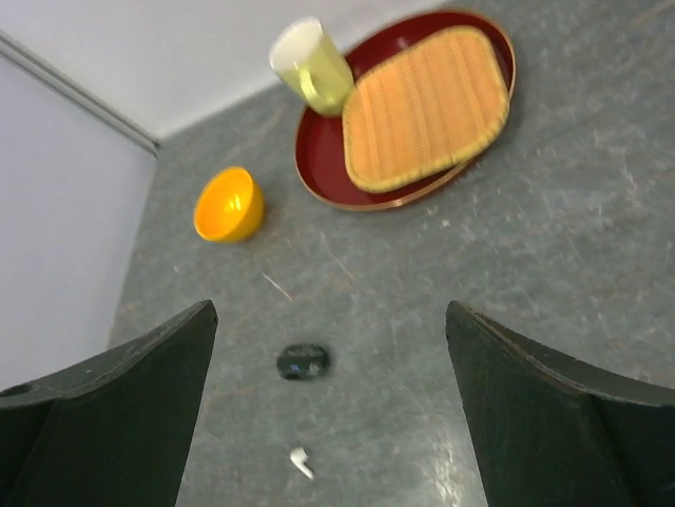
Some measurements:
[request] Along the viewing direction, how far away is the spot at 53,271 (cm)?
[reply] 72.4 cm.
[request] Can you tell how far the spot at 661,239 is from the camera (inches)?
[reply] 13.2 in.
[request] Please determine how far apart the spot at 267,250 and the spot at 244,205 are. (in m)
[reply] 0.082 m.
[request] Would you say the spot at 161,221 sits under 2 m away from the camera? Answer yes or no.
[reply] Yes.
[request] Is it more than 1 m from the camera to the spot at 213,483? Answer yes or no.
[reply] No.
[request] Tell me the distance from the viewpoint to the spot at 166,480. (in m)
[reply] 0.106 m.
